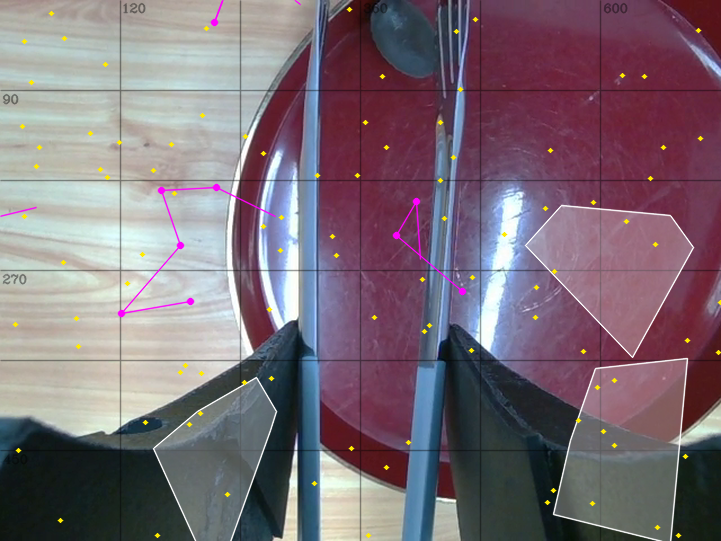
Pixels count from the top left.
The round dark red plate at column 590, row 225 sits 0.26 metres from the camera.
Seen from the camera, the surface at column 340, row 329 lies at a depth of 0.28 metres.
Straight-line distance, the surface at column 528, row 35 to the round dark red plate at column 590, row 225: 0.10 metres.
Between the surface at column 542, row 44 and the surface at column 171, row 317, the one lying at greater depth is the surface at column 171, row 317.
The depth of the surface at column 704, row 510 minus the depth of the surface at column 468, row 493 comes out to -0.07 metres.
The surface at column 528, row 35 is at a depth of 0.23 metres.
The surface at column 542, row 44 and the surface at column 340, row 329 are 0.18 metres apart.
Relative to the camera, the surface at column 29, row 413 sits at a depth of 0.28 metres.
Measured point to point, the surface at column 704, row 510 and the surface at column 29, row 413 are 0.34 metres apart.
